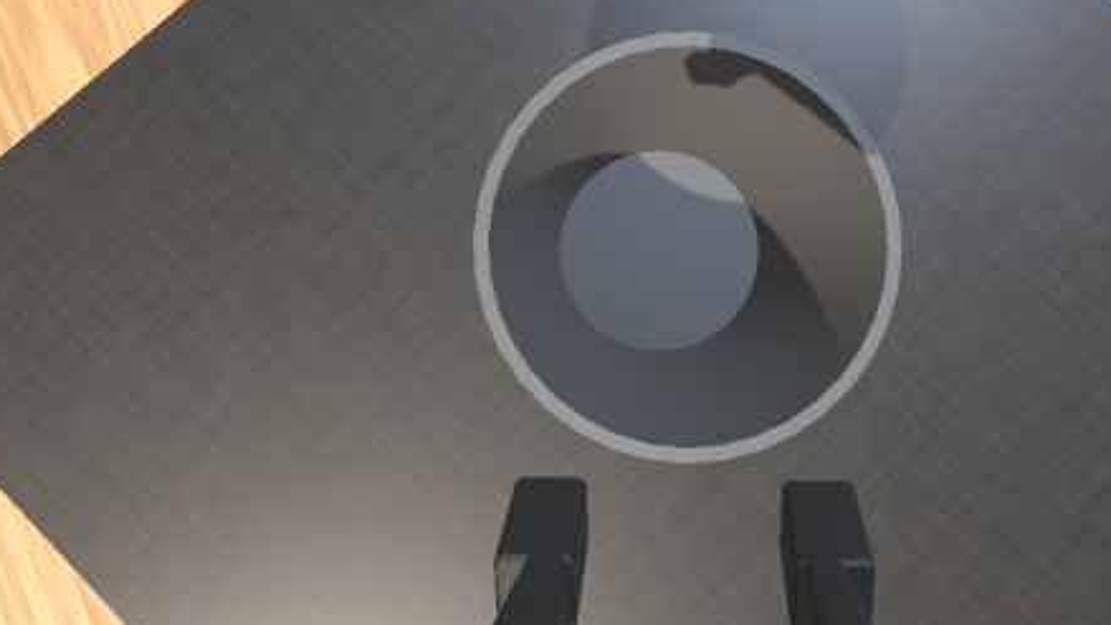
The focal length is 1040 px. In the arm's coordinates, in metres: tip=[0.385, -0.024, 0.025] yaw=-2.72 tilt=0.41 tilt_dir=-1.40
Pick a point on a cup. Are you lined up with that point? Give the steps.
Cup: pixel (687, 246)
Going straight down, the gripper lands at: (631, 397)
Error right in the image ≈ 0.018 m
Error up in the image ≈ 0.036 m
Image right, in the arm's axes = (cos(yaw), sin(yaw)) = (cos(-2.72), sin(-2.72)) = (-0.912, -0.409)
Image up, in the arm's axes = (-sin(yaw), cos(yaw)) = (0.409, -0.912)
Move = error right × image right + error up × image up = 0.018 × (-0.912, -0.409) + 0.036 × (0.409, -0.912) = (-0.002, -0.040) m
Target = tip + move = (0.385, -0.024) + (-0.002, -0.040) = (0.383, -0.064) m
Length of the move = √((-0.002)² + (-0.040)²) = 0.040 m
Lined up (within 0.02 m)? 0.040 ≥ 0.02, so no
